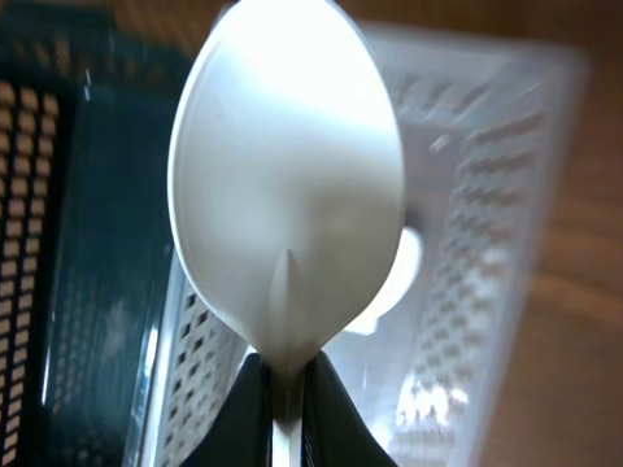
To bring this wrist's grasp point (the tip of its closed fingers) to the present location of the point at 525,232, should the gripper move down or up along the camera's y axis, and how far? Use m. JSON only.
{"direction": "up", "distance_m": 0.035}

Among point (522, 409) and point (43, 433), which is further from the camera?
point (43, 433)

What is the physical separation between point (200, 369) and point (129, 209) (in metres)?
0.108

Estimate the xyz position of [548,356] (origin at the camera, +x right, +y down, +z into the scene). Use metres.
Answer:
(0.128, 0.066, 0.237)

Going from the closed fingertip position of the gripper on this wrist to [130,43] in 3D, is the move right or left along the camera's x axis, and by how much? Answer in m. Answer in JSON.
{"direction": "left", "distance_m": 0.064}

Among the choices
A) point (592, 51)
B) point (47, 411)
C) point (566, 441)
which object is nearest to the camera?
point (592, 51)

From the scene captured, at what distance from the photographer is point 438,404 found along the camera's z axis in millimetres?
248

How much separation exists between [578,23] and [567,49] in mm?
13

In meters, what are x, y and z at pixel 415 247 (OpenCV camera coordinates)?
(0.057, 0.008, 0.238)

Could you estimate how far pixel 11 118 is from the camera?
200 mm

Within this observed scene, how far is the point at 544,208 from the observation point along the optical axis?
22.9cm

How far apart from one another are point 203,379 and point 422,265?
133mm

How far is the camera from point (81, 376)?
0.268 m

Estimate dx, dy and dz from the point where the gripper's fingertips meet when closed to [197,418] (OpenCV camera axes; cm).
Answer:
(-5.2, 6.3, 12.3)

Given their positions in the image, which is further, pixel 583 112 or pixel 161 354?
pixel 583 112

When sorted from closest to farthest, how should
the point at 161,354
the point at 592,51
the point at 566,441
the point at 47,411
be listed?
the point at 161,354 → the point at 592,51 → the point at 566,441 → the point at 47,411

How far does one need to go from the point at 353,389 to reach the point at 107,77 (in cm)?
22.7

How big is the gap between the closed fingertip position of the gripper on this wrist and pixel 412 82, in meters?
0.135

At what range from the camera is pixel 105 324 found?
0.260 meters

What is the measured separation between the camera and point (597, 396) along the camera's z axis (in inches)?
9.31

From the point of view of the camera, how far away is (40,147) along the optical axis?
0.221 m

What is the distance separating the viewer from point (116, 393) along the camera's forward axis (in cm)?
26.8

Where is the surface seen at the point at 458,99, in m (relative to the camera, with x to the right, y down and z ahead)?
(0.063, -0.058, 0.186)

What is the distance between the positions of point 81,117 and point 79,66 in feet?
0.147

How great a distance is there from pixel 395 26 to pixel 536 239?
13.6 cm

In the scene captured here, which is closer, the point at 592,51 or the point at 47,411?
the point at 592,51

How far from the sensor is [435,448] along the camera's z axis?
0.823ft
